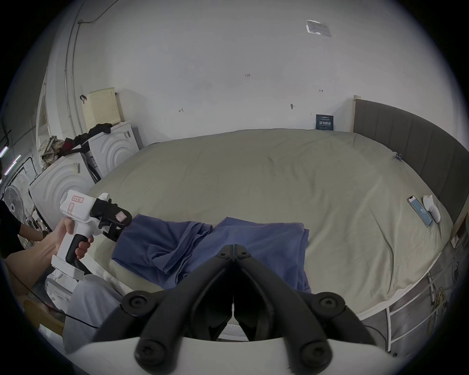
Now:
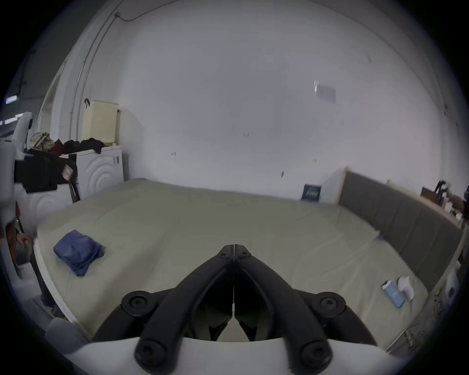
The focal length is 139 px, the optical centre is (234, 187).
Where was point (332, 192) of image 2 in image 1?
[345, 121]
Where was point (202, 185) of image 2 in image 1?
[215, 131]
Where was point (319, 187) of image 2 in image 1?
[331, 117]
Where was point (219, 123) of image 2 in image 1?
[218, 70]
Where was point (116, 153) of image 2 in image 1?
[126, 128]
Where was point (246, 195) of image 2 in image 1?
[260, 131]
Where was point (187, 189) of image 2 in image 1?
[201, 137]
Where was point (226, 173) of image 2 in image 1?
[236, 114]
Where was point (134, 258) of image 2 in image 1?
[160, 192]
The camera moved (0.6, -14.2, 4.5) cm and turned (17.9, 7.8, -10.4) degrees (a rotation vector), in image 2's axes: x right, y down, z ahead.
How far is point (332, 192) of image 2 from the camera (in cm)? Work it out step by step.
Same point in image 1: (345, 121)
Lens distortion: too large to triangulate
Depth ≈ 111.1 cm
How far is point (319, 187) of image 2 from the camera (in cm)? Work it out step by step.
Same point in image 1: (331, 117)
Lens distortion: too large to triangulate
Depth ≈ 111.7 cm
